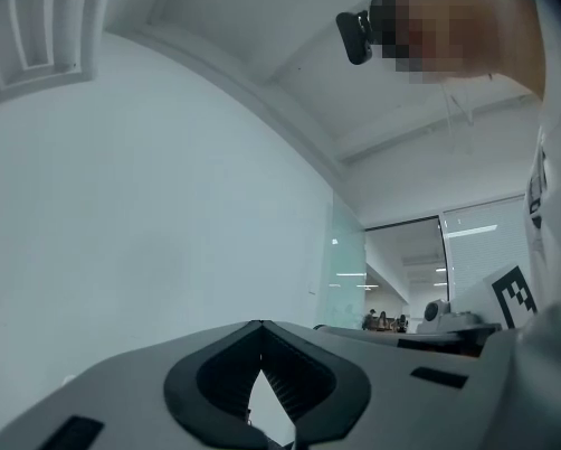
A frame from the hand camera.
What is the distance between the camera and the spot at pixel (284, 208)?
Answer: 116.8 cm
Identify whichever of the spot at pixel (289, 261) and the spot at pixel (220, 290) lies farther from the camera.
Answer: the spot at pixel (289, 261)
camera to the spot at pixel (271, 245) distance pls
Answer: 101.1 cm
